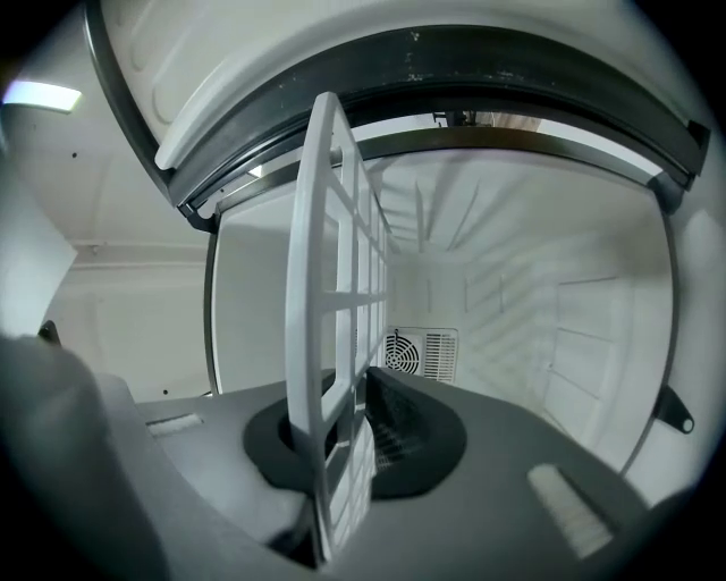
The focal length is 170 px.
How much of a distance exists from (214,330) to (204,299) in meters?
0.040

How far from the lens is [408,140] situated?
0.256 ft

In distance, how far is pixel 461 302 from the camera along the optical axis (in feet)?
0.819

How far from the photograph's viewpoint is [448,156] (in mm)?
78

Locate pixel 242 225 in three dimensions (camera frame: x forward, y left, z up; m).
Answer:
(0.151, 0.122, 0.062)

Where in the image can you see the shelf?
(323, 319)

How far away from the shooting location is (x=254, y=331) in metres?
0.181

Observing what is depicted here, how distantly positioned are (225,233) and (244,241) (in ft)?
0.074

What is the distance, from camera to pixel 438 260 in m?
0.252

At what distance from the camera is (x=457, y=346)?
0.247 m

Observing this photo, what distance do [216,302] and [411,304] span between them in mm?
264

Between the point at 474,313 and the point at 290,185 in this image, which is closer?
the point at 290,185

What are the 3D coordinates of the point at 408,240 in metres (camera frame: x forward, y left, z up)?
(0.193, -0.056, 0.053)

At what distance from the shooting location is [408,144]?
0.259ft

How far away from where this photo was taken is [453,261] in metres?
0.247

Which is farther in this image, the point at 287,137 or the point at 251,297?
the point at 251,297

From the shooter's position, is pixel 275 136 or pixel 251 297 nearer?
pixel 275 136

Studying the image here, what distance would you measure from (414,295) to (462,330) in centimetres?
9.7

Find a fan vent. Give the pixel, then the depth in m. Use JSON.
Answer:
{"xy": [407, 353], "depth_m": 0.267}
